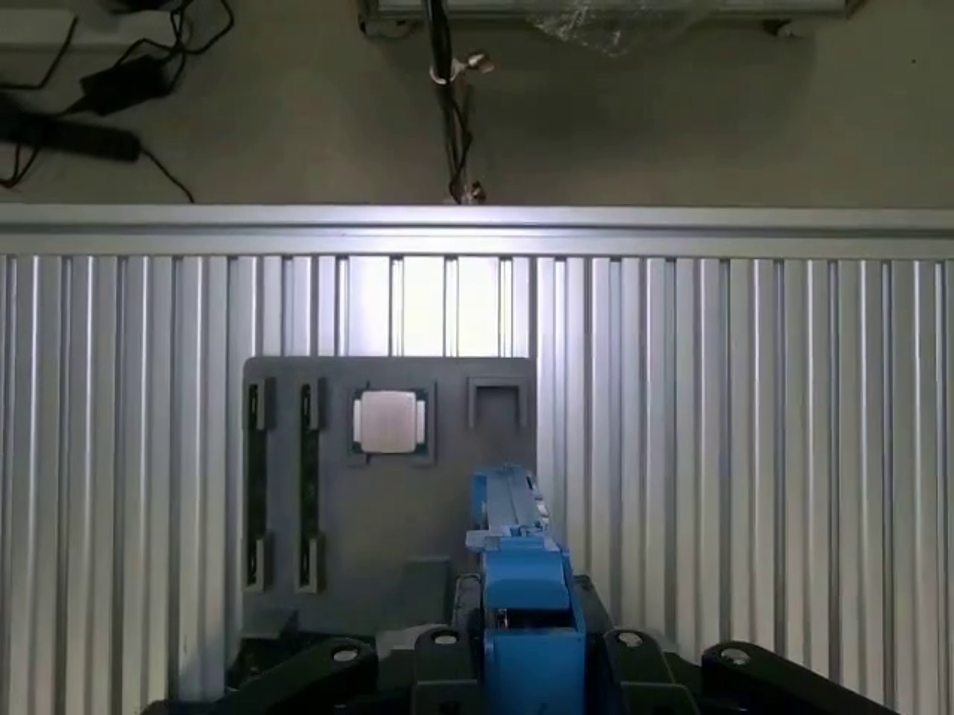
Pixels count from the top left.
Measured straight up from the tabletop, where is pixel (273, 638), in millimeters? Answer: 42 mm.
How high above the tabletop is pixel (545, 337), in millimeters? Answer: 0 mm.
